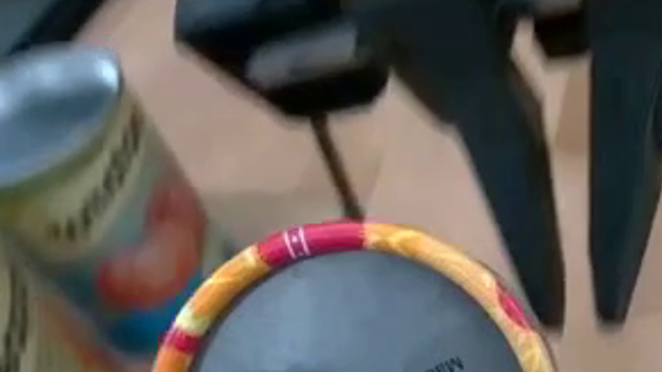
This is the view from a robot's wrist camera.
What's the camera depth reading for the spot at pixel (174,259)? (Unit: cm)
28.4 cm
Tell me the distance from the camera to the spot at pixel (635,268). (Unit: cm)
14.5 cm
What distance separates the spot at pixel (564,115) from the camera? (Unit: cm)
40.2 cm
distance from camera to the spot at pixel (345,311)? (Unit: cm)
11.3 cm
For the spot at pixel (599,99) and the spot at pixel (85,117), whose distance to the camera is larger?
The spot at pixel (85,117)
